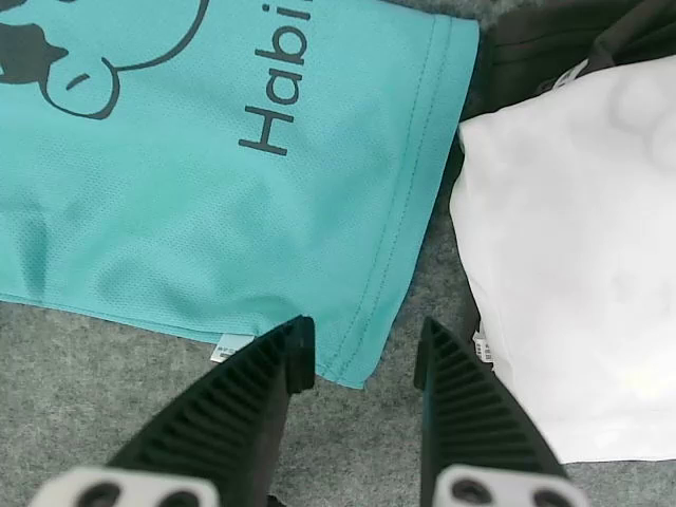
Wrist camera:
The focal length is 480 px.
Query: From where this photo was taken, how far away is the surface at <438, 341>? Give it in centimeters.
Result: ~12.1 centimeters.
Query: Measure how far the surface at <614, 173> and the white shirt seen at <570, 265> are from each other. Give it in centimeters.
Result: ~3.6 centimeters.
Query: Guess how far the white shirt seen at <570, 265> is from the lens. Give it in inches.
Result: ~7.2 inches.
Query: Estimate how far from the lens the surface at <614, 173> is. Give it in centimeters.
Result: ~17.3 centimeters.
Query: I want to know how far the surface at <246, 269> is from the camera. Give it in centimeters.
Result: ~21.2 centimeters.
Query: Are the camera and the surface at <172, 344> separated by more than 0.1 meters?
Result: Yes.
